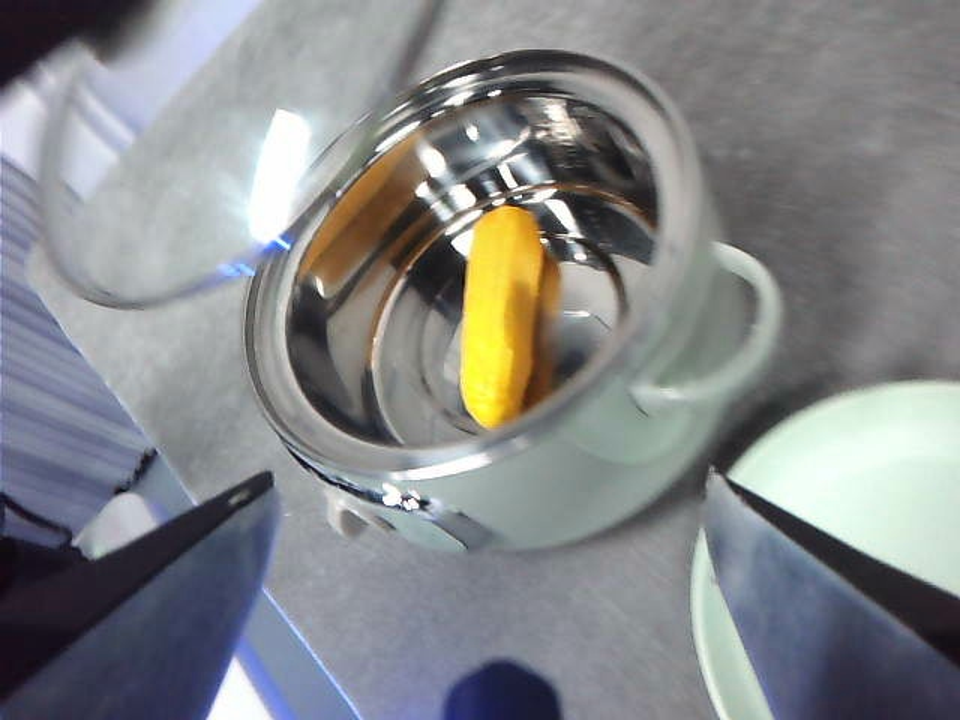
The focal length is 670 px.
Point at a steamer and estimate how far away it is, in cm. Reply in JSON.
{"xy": [585, 476], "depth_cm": 29.4}
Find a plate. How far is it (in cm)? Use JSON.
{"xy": [840, 497], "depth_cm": 32.4}
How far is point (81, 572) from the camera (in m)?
0.090
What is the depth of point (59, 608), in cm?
8.0
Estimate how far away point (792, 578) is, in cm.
10.2
